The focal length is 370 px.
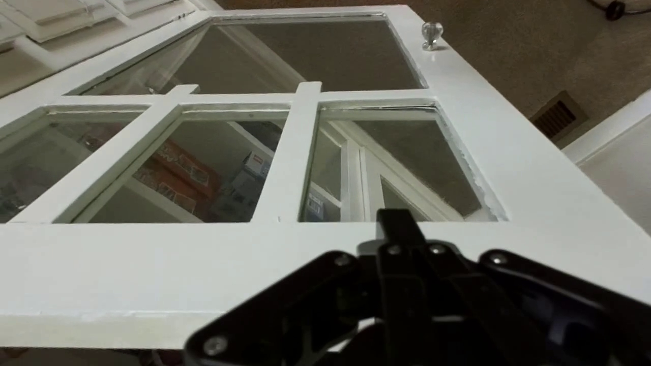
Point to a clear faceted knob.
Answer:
(431, 34)

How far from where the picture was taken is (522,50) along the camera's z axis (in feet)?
3.382

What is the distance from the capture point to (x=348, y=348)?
0.087 m

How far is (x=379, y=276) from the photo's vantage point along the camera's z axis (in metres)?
0.112

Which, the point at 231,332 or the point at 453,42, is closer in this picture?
the point at 231,332

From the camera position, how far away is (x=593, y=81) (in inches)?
42.09

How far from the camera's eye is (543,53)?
1.033 metres

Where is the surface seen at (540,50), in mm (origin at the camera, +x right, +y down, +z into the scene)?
(585, -375, 1028)

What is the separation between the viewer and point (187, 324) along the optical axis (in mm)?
145

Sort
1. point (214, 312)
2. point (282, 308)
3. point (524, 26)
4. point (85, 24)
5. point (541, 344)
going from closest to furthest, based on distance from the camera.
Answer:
point (541, 344) < point (282, 308) < point (214, 312) < point (85, 24) < point (524, 26)

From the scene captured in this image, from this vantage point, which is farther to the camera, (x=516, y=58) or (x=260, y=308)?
(x=516, y=58)

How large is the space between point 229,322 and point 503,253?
0.288ft

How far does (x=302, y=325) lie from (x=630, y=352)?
80mm

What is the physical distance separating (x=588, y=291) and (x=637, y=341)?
18 millimetres

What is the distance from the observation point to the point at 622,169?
100.6 centimetres

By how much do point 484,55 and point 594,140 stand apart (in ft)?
1.401

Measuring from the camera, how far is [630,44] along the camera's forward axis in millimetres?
1007

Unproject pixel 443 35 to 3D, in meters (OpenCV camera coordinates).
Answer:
(0.315, -0.411, 1.018)
